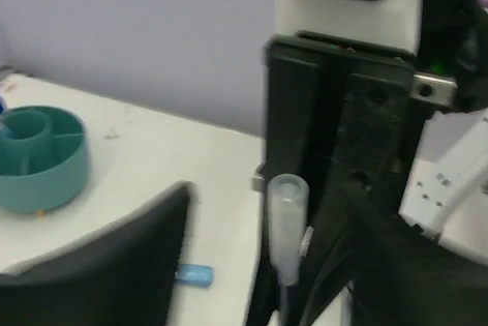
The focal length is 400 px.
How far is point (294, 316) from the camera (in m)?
0.151
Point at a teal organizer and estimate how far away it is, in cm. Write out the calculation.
Pixel: (34, 171)
Opposite edges: (19, 107), (37, 211)
Apparent size = sqrt((37 - 19)**2 + (211 - 107)**2) = 106 px
Physical size ~ 14.8 cm
Distance from the camera = focal length * physical size / apparent size = 400 * 14.8 / 106 = 55.8 cm
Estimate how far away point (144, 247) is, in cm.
9.1
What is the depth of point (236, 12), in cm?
70.1
